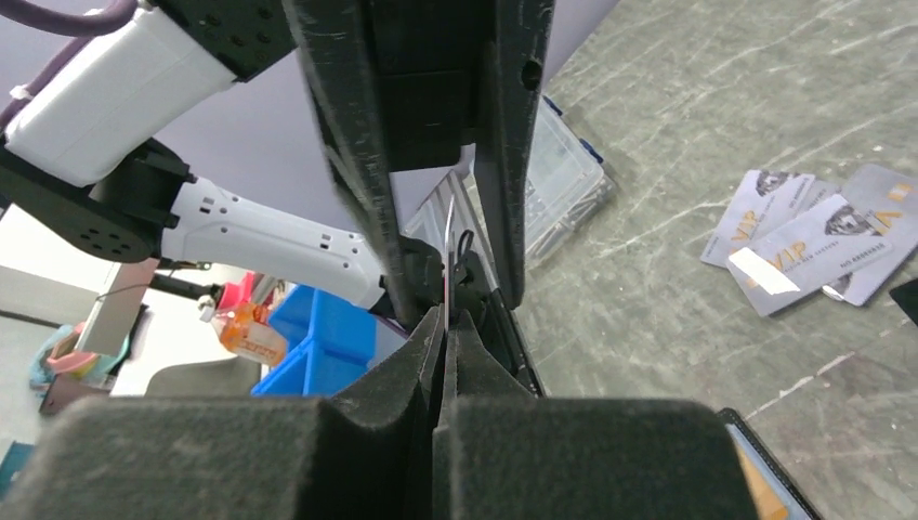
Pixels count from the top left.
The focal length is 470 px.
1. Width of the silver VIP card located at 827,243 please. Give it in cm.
5.1cm.
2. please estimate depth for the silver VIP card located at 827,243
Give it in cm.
31.5cm.
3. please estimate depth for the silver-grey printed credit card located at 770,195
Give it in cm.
36.1cm.
